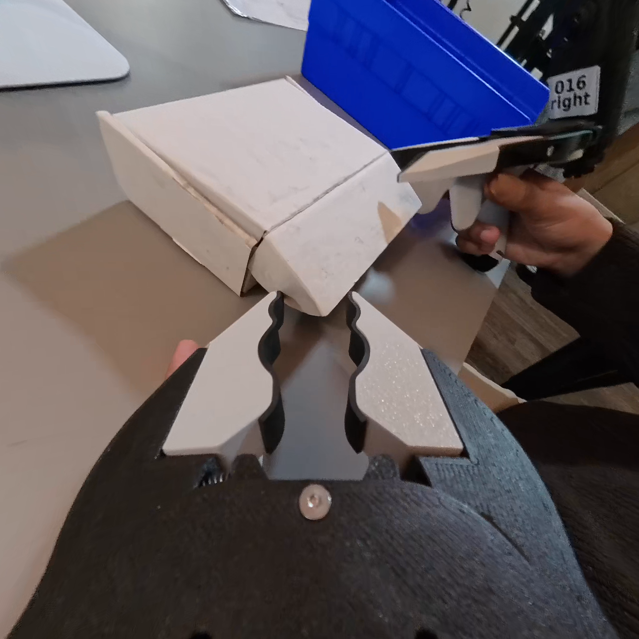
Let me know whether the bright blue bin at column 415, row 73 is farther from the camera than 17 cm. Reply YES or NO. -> YES.
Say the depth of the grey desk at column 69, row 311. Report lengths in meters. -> About 0.141 m from the camera.
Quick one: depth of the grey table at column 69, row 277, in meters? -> I'd say 0.148 m.
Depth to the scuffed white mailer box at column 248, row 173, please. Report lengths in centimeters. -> The camera is 14.7 cm from the scuffed white mailer box at column 248, row 173.
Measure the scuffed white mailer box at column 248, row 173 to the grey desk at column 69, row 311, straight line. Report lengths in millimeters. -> Roughly 120 mm in a straight line.
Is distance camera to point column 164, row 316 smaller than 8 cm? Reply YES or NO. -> NO.
